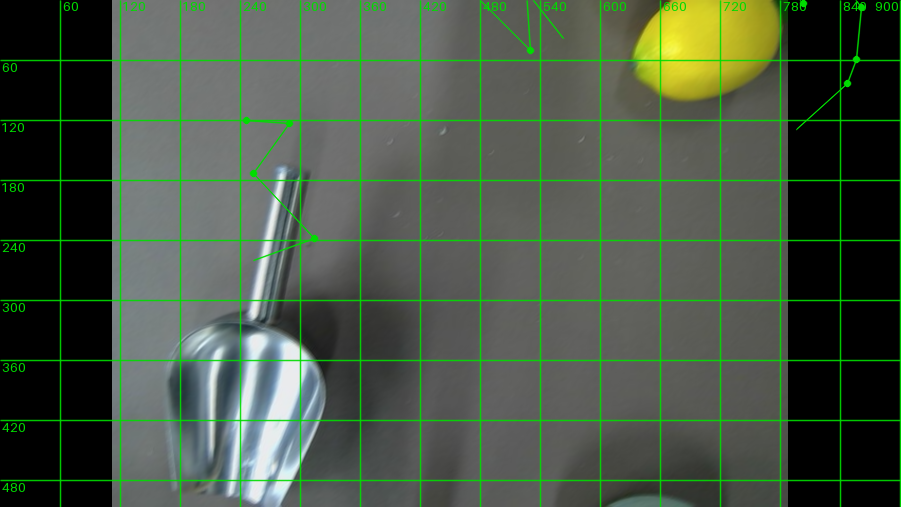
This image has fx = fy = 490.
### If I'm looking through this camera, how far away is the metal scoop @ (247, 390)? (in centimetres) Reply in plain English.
Its depth is about 32.0cm.

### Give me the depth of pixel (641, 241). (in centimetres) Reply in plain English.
I'd say 35.3cm.

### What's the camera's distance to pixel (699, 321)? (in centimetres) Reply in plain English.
Close to 36.2cm.

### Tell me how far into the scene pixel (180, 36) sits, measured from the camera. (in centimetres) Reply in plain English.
It's roughly 31.9cm from the lens.

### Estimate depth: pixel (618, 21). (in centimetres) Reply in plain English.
That's 33.9cm.

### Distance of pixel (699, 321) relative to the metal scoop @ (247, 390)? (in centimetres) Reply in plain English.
It comes to 32.3cm.

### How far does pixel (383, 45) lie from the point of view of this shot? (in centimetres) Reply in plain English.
The camera is 32.9cm from pixel (383, 45).

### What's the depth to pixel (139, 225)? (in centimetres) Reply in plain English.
Roughly 32.6cm.

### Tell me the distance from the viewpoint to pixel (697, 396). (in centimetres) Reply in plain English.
Looks like 36.7cm.

